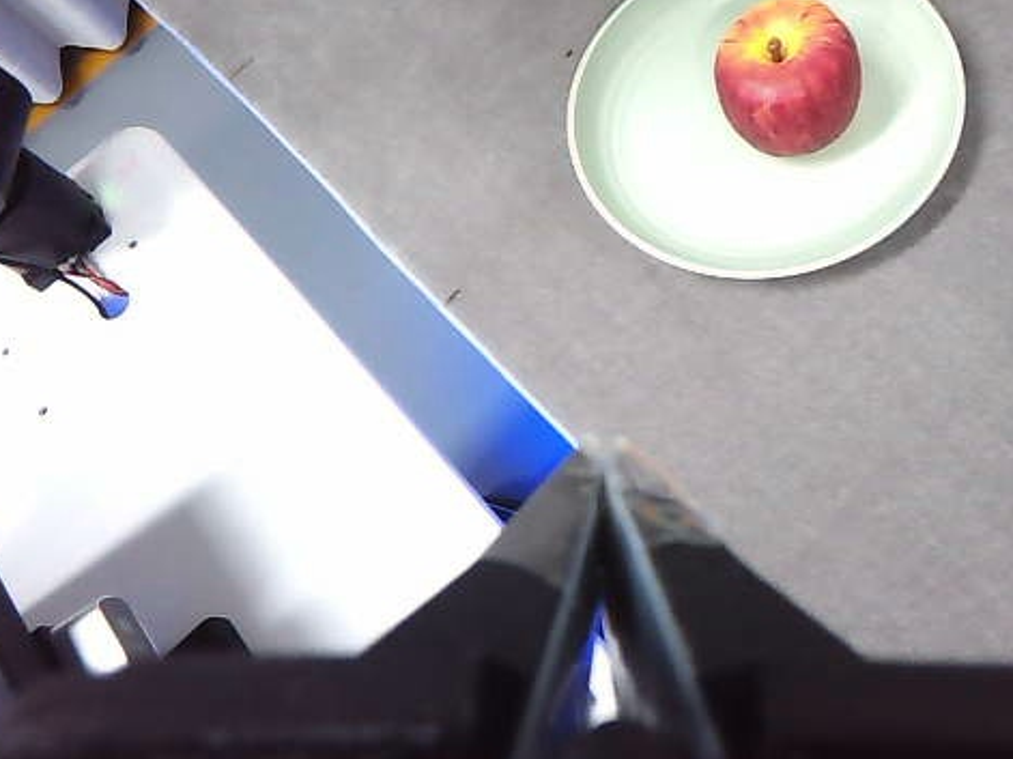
Prompt: Would the apple be on the left or right hand side of a person looking over the camera's shoulder?
Response: right

Prompt: Rotating the image by a full turn, which half holds the apple, right or left?
Response: right

Prompt: Held at the same distance in front of a wrist camera, which would block more of the view, the apple or the plate at (652, 136)?
Response: the plate

Prompt: Which item needs a wide doorway for the arm to carry it through, the plate at (652, 136) or the apple?
Response: the plate

